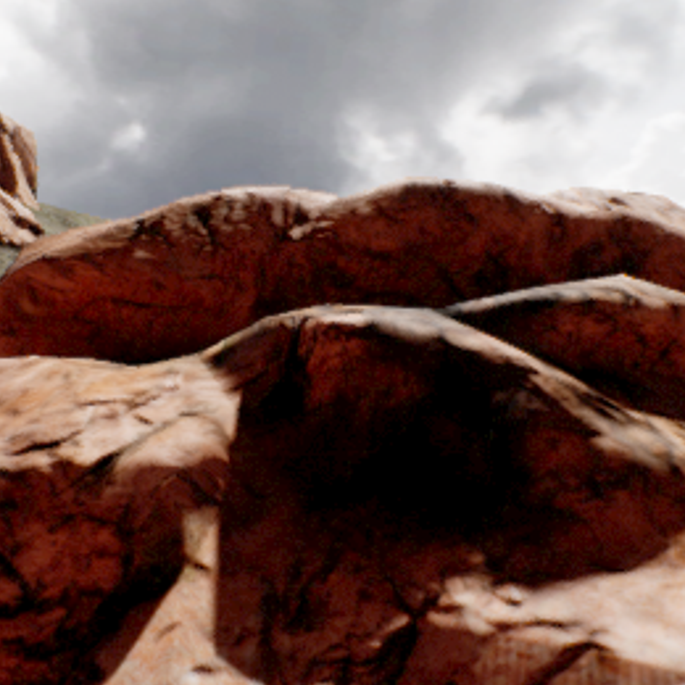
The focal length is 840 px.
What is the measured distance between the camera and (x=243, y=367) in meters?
20.0

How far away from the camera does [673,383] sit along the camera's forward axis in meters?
20.7

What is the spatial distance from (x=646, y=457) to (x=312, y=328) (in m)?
6.99

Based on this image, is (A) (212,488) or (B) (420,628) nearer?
(B) (420,628)

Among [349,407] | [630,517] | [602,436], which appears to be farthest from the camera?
[349,407]

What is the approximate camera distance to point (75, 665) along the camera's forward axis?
1375 centimetres

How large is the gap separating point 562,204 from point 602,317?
650cm

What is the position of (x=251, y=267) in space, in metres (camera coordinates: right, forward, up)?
(-2.76, 24.67, 2.23)

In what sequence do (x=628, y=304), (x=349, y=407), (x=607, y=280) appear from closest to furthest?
(x=349, y=407)
(x=628, y=304)
(x=607, y=280)

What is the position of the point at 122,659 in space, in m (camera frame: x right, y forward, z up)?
(-3.51, 13.15, -4.99)

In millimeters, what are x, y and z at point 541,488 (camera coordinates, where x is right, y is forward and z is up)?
(3645, 16329, -2719)

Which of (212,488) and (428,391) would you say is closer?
(212,488)

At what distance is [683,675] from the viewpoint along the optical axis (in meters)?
12.2

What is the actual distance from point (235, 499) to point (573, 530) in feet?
20.5

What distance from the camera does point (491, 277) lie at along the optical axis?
23.5 metres

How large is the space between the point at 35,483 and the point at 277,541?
4.76m

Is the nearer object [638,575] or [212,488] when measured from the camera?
[638,575]

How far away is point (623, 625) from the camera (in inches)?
522

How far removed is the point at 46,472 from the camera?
15788 mm

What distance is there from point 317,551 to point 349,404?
12.1ft

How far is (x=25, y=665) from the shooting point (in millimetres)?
14210

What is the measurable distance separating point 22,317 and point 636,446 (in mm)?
18629

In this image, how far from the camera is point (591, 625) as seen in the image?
13340 millimetres
